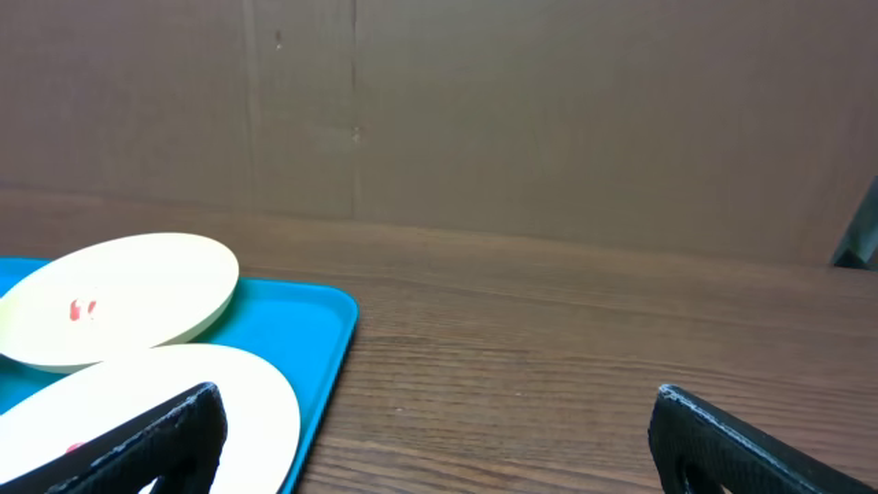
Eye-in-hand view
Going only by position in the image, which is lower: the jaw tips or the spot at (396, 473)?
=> the spot at (396, 473)
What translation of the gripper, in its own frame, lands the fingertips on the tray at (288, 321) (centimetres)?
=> 13.7 centimetres left, then 16.4 centimetres down, then 27.3 centimetres forward
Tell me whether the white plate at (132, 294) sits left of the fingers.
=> yep
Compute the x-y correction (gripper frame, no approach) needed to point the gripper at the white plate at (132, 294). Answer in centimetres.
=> 29.0 centimetres left, then 14.5 centimetres down
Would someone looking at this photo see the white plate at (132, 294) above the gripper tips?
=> yep
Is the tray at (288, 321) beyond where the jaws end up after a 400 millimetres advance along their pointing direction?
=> nope
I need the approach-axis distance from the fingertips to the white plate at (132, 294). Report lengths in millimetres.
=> approx. 288 millimetres
